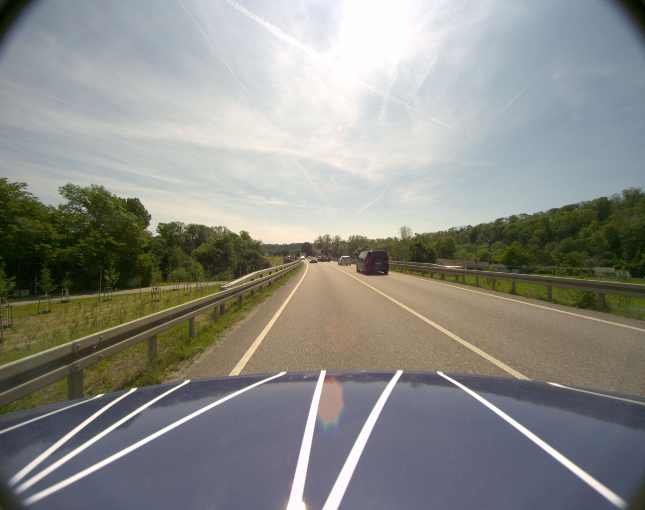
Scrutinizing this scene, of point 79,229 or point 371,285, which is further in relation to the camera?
point 79,229

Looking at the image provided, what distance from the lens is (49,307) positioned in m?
28.1

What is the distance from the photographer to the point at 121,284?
148ft

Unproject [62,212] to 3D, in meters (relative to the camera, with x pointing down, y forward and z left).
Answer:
(-7.57, 37.69, 43.55)

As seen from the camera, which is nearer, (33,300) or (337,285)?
(337,285)

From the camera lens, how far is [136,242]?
45446 millimetres

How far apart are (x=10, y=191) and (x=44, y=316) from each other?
24433 millimetres

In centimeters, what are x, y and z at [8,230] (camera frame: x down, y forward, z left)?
(-372, 3184, 4437)

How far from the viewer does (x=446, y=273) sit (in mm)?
13050

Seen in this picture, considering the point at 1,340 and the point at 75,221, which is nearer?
the point at 1,340

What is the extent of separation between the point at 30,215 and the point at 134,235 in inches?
527

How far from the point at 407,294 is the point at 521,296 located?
404 cm

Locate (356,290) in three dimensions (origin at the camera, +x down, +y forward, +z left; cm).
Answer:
(157, 1091, -156)

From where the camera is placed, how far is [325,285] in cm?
1268

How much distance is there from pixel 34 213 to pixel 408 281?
53.8m

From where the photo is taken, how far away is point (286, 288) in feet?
38.7

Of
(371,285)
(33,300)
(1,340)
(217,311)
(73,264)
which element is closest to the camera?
(217,311)

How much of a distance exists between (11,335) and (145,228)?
38454 mm

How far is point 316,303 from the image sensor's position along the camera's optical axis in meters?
8.01

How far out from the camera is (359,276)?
17782 millimetres

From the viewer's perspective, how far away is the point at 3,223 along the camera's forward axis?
32563 millimetres

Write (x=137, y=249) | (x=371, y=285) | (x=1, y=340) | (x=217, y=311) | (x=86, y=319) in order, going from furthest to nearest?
(x=137, y=249)
(x=86, y=319)
(x=1, y=340)
(x=371, y=285)
(x=217, y=311)

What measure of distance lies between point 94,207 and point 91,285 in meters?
16.1
